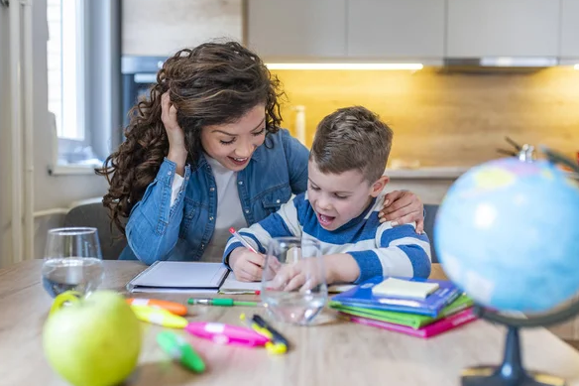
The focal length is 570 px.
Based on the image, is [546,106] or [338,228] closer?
[338,228]

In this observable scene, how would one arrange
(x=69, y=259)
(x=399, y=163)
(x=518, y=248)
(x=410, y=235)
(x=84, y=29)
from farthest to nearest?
(x=399, y=163) > (x=84, y=29) > (x=410, y=235) > (x=69, y=259) > (x=518, y=248)

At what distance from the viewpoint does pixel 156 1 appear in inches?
112

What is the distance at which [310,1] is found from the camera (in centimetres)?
300

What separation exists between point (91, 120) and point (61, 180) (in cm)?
65

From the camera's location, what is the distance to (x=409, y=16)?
2.99 metres

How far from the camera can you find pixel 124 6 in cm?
286

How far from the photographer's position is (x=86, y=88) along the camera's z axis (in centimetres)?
275

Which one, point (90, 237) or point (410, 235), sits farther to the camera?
point (410, 235)

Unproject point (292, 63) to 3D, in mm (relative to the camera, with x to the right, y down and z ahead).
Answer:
(19, -701, 3086)

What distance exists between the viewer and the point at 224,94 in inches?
53.6

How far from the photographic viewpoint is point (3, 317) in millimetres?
858

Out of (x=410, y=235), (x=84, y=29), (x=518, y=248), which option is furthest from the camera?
(x=84, y=29)

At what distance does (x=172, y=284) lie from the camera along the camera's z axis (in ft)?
3.44

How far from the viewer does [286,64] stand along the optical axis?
3149mm

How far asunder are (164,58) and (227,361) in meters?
2.44

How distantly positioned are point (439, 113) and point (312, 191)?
90.0 inches

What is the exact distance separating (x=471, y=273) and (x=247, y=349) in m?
0.30

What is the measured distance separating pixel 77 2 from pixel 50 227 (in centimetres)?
114

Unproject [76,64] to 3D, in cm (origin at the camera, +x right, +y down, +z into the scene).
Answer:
(-99, -60, 267)

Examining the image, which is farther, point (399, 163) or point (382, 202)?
point (399, 163)

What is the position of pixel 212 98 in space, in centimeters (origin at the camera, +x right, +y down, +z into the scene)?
(-18, -22, 136)

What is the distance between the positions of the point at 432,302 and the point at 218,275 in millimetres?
494
